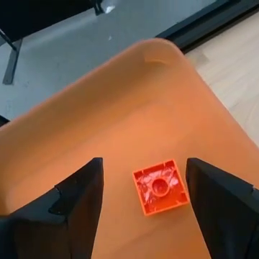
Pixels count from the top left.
Does the small red square block located at <159, 188> lie on the left-hand or right-hand side of the gripper? Answer in JSON.
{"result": "right"}
Does the orange tray located at <106, 94> lie on the left-hand or right-hand side of the gripper? Answer in JSON.
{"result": "left"}
how far do I still have to push forward to be even with the small red square block located at <159, 188>
Report lengths in cm. Answer in JSON.
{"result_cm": 5.3}
How far in front of the end effector tip, along its axis, is the orange tray located at <106, 94> in cm? Answer in JSON.
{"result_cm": 8.2}
